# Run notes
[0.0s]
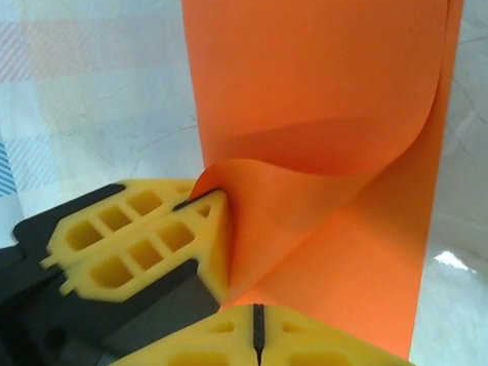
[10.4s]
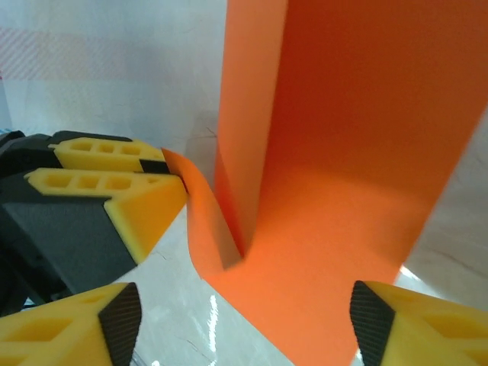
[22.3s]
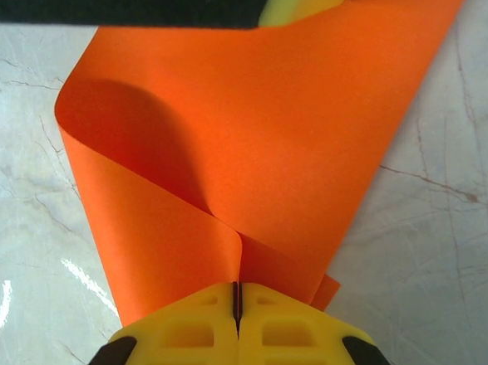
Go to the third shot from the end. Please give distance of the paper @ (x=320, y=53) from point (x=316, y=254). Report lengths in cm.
6.3 cm.
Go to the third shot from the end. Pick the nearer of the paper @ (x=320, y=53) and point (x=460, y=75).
Point (x=460, y=75).
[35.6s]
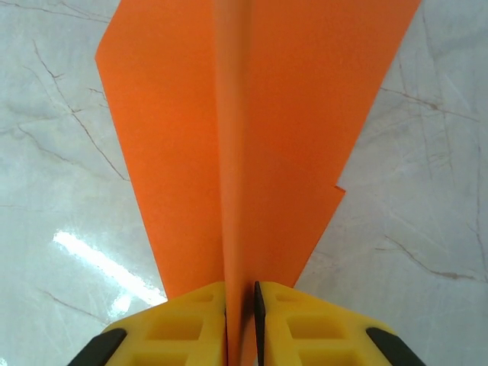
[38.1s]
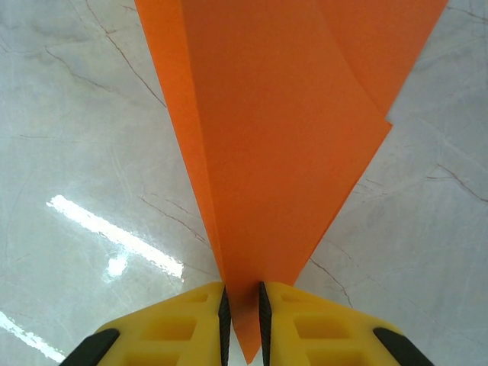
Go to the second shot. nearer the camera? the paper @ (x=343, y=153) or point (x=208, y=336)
The paper @ (x=343, y=153).
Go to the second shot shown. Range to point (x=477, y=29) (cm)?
7.4 cm.
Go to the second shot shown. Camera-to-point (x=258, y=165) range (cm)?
13.6 cm.
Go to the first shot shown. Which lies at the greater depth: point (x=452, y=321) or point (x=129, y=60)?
Point (x=129, y=60).
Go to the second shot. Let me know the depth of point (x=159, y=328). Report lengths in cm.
26.1 cm.
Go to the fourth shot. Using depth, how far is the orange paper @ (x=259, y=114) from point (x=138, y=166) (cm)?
4.4 cm.
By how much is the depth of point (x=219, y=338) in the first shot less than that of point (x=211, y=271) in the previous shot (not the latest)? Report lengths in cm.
2.4 cm.
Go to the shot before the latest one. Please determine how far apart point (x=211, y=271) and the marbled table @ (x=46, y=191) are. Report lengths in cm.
6.6 cm.
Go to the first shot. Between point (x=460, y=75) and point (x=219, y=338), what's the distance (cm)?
7.1 cm.
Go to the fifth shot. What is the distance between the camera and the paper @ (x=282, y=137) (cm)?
9.5 cm.
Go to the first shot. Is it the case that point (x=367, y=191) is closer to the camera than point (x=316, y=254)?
Yes.
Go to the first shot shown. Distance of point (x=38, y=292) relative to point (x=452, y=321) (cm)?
11.4 cm.
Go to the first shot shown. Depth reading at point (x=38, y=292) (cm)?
11.9 cm.
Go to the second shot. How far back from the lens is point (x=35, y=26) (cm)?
31.2 cm.
